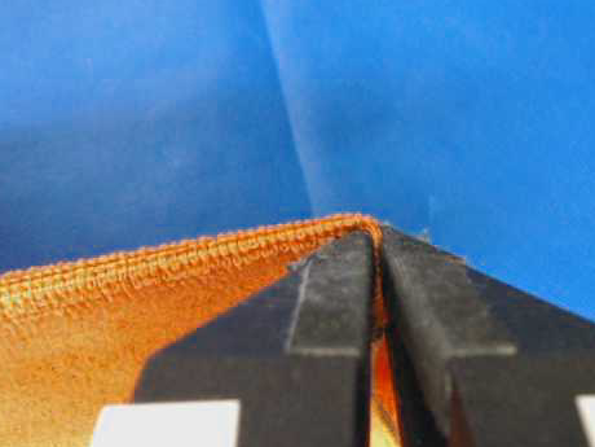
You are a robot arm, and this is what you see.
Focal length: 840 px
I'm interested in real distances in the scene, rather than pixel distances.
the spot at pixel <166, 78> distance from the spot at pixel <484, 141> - 0.111m
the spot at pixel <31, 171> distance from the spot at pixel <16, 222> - 0.017m
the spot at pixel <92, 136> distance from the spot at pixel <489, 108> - 0.137m
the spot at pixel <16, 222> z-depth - 0.261m
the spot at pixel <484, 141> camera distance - 0.292m
